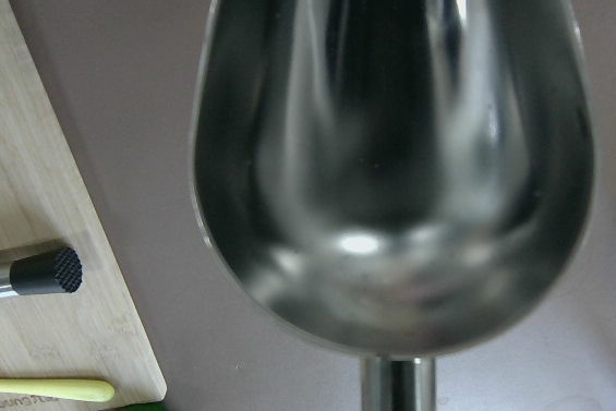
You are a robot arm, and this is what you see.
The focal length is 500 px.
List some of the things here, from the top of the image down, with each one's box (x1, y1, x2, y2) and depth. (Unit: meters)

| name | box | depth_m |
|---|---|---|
| black muddler | [0, 247, 82, 298] | 0.336 |
| light green utensil handle | [0, 378, 114, 402] | 0.408 |

